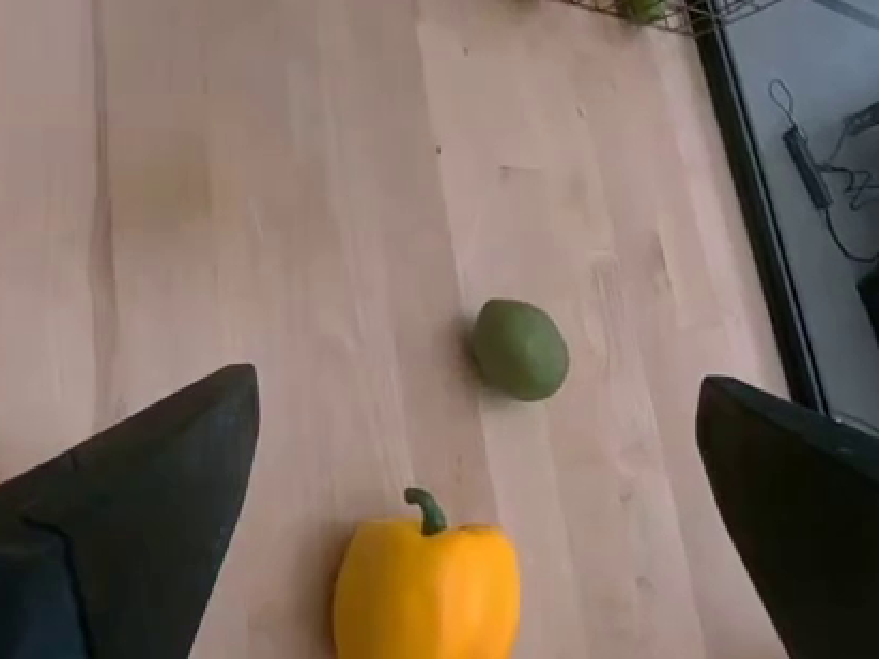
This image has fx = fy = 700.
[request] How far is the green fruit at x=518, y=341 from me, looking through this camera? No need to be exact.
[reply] 0.37 meters
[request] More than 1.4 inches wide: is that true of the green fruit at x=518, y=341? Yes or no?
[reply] yes
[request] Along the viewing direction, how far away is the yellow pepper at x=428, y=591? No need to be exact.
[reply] 0.27 meters
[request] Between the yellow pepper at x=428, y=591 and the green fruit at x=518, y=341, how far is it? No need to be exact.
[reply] 0.14 meters
